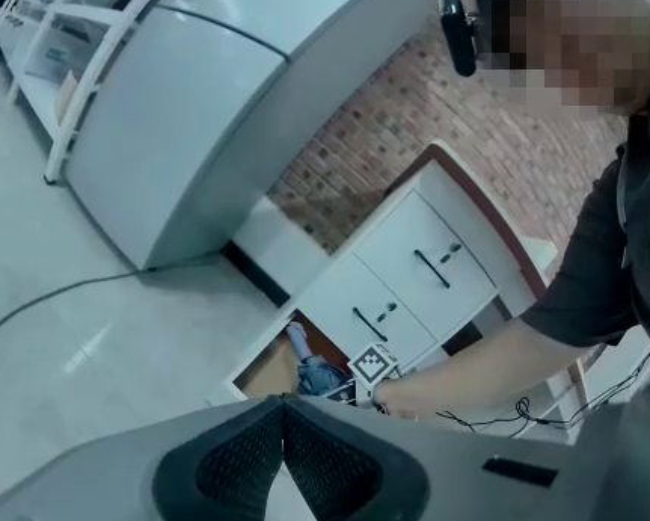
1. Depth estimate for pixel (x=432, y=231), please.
48.8 cm.
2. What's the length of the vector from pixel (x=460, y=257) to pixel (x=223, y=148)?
57.7 cm.
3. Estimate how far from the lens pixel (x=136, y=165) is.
43.2 cm.
